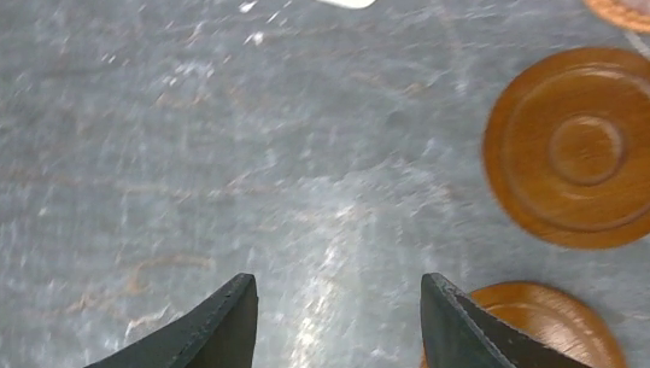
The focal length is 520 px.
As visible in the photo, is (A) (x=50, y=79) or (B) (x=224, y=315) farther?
(A) (x=50, y=79)

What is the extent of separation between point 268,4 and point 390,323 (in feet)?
0.75

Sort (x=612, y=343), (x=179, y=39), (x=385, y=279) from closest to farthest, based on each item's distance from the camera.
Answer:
(x=612, y=343), (x=385, y=279), (x=179, y=39)

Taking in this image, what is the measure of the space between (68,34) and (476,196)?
0.34 m

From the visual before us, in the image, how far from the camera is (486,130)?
29.6 cm

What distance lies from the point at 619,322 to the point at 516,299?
0.178 feet

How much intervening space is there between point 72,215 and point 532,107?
13.29 inches

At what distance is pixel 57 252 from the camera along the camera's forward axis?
0.41 metres

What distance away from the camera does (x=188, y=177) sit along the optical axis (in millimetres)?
373

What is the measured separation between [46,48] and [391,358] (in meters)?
0.36

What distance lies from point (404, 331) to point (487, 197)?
0.09 metres

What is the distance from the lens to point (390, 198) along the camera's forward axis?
1.048ft

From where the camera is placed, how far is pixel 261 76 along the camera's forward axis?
36.2 cm

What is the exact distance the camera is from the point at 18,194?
1.407 feet

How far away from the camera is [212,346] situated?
97 mm

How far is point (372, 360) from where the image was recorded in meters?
0.31

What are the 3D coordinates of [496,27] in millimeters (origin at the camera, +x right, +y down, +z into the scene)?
(101, -92, 310)

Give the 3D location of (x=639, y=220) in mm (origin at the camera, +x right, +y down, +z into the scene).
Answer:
(164, 19, 263)

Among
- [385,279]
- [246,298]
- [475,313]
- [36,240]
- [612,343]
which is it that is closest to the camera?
[475,313]

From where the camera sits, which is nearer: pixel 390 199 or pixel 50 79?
pixel 390 199

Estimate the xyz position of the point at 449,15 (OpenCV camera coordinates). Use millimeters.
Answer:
(76, -102, 321)

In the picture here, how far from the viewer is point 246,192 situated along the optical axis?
0.35 metres

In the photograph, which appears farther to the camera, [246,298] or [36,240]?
[36,240]
